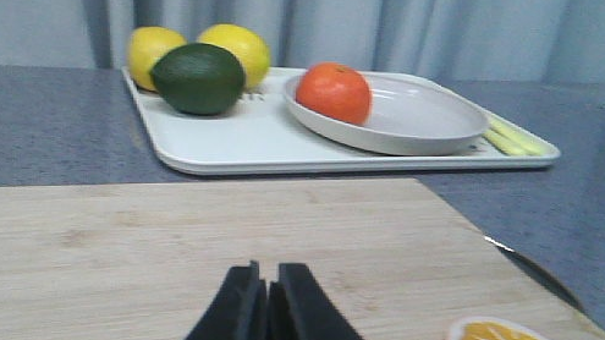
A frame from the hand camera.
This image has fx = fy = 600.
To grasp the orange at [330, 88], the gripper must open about 0.068 metres.
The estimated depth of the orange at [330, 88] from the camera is 0.530 metres.
